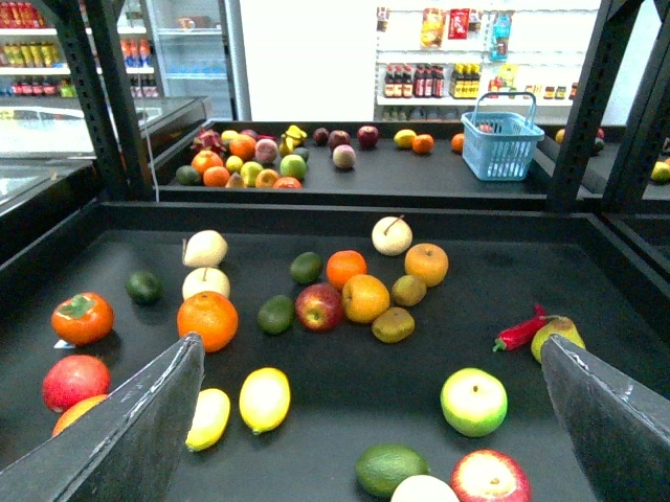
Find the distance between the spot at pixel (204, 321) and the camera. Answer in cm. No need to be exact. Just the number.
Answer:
64
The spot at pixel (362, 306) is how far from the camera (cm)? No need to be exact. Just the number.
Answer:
71
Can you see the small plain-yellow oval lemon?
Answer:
yes
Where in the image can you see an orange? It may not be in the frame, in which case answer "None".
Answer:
(208, 319)
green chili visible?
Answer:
no
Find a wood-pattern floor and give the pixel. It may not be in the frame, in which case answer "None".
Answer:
None
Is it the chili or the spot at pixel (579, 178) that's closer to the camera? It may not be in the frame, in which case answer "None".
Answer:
chili
